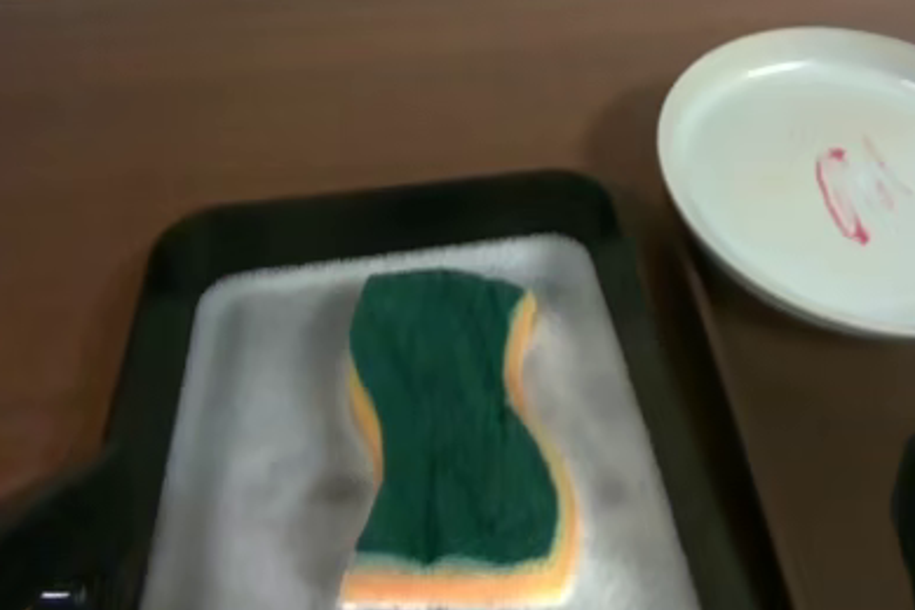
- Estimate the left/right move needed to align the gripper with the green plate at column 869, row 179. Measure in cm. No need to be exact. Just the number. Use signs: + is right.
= +17
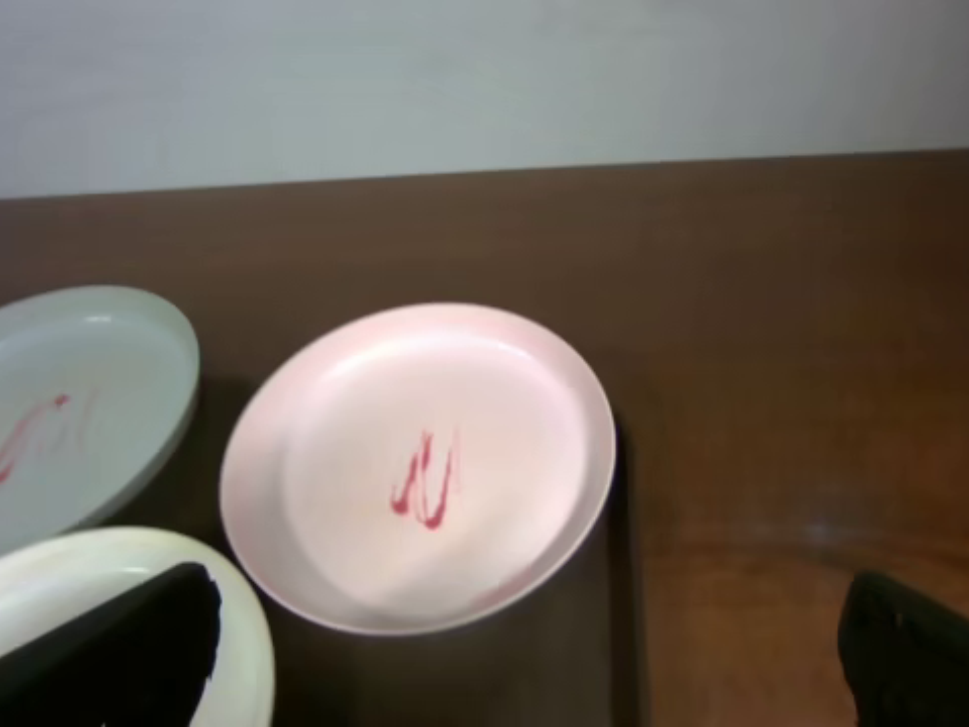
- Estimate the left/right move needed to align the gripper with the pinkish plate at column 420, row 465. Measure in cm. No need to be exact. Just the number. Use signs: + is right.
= -5
